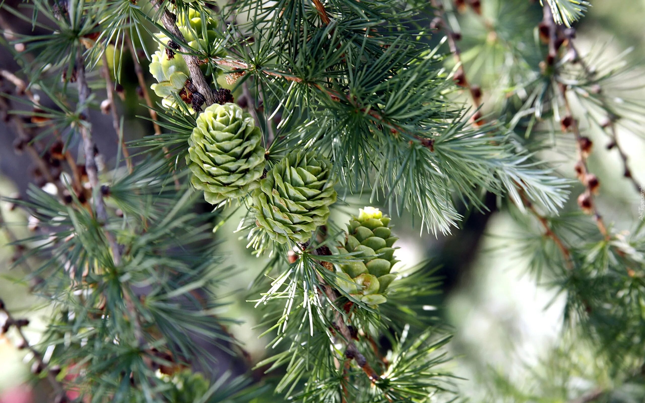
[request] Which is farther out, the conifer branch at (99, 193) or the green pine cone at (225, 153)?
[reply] the conifer branch
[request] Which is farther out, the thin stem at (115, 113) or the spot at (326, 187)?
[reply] the thin stem at (115, 113)
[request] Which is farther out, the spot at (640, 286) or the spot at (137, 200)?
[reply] the spot at (640, 286)
